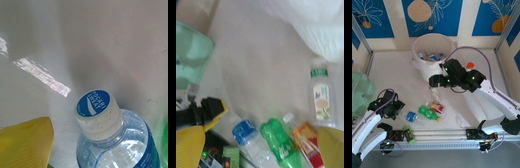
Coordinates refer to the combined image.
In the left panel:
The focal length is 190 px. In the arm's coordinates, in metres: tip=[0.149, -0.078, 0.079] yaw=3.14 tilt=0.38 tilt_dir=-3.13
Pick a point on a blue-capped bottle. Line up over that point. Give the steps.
Blue-capped bottle: at (102, 125)
Spot straight below the gripper: (84, 68)
Error right in the picture ≈ 0.000 m
Error up in the picture ≈ -0.018 m
Picture right, in the arm's axes = (cos(yaw), sin(yaw)) = (cos(3.14), sin(3.14)) = (-1.000, 0.002)
Picture up, in the arm's axes = (-sin(yaw), cos(yaw)) = (-0.002, -1.000)
Move = error right × picture right + error up × picture up = 0.000 × (-1.000, 0.002) + (-0.018) × (-0.002, -1.000) = (0.000, 0.018) m
New position = tip + move = (0.149, -0.078) + (0.000, 0.018) = (0.149, -0.060) m
Length of the move = √(0.000² + 0.018²) = 0.018 m
Lined up before the move (within 0.02 m)? 0.018 < 0.02, so yes
